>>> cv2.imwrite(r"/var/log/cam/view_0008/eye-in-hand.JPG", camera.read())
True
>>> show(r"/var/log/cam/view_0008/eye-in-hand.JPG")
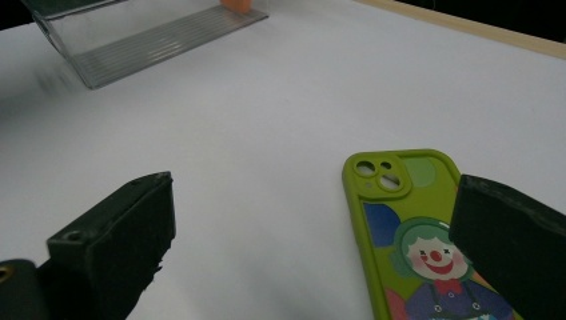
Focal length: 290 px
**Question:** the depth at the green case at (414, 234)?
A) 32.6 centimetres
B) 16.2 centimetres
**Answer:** B) 16.2 centimetres

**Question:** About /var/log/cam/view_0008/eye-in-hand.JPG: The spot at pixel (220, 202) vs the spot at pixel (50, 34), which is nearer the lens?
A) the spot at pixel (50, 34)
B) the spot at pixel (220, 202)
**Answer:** B) the spot at pixel (220, 202)

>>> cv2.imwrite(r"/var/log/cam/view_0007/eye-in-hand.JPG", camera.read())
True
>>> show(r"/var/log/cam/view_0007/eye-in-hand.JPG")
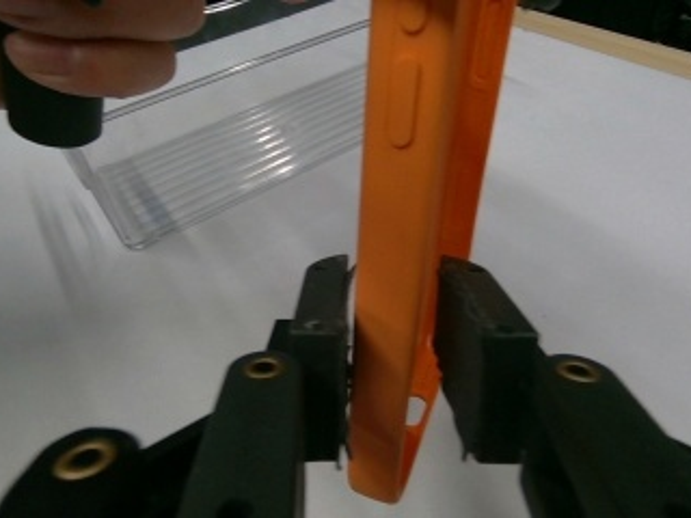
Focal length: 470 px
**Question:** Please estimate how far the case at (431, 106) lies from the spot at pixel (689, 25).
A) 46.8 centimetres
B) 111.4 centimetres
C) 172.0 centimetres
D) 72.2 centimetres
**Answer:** C) 172.0 centimetres

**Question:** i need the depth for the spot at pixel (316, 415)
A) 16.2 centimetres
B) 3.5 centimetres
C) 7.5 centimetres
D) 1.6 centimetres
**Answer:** C) 7.5 centimetres

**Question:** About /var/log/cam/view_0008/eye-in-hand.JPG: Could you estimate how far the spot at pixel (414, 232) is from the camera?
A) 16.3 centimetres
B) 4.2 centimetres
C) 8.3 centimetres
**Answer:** A) 16.3 centimetres

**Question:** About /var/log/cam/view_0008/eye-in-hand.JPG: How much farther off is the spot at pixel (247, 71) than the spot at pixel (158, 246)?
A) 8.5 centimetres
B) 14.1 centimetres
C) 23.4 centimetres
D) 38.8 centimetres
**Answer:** C) 23.4 centimetres

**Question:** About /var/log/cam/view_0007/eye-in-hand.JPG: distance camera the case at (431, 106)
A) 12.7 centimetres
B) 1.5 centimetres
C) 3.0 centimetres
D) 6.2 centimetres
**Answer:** D) 6.2 centimetres

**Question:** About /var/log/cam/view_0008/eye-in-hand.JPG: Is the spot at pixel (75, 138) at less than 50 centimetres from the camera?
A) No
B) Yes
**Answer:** B) Yes

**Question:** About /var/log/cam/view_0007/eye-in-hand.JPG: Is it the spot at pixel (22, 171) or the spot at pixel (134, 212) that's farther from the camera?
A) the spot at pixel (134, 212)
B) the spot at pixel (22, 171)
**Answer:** B) the spot at pixel (22, 171)

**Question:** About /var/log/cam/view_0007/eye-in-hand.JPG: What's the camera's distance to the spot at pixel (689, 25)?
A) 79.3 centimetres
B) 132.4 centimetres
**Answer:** B) 132.4 centimetres

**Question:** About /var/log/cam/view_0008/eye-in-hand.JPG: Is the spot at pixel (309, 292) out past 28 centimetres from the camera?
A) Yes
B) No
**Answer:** B) No

